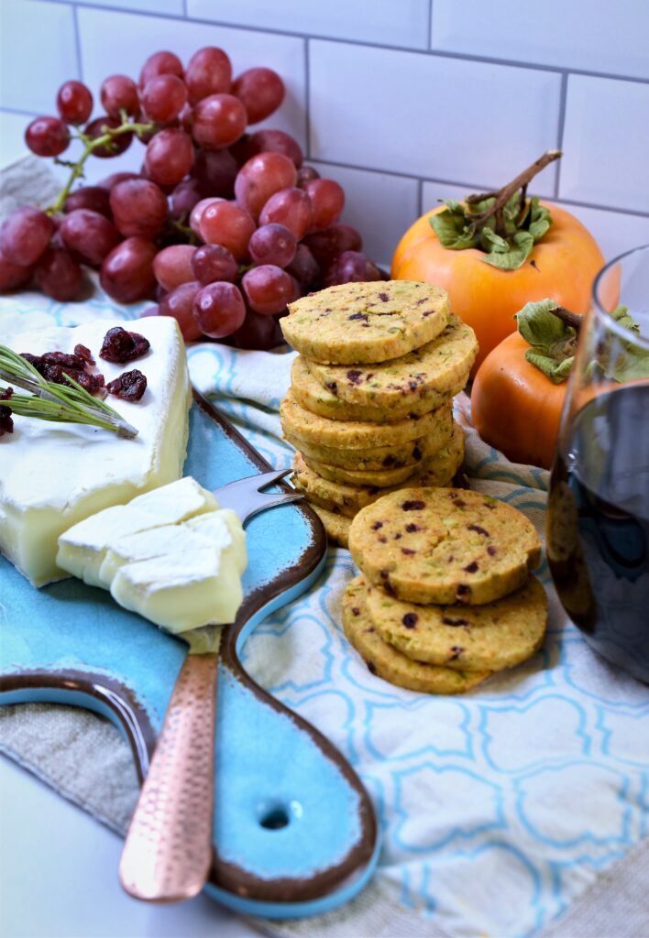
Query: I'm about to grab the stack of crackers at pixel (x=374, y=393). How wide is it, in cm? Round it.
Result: 5 cm
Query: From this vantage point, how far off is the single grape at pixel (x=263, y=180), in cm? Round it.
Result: 53 cm
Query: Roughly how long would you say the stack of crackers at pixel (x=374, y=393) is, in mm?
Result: 75 mm
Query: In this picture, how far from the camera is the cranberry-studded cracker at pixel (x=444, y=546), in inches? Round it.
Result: 16 in
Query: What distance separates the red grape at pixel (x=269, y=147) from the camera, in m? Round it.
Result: 0.56 m
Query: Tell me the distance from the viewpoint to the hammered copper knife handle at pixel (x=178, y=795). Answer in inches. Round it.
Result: 15 in
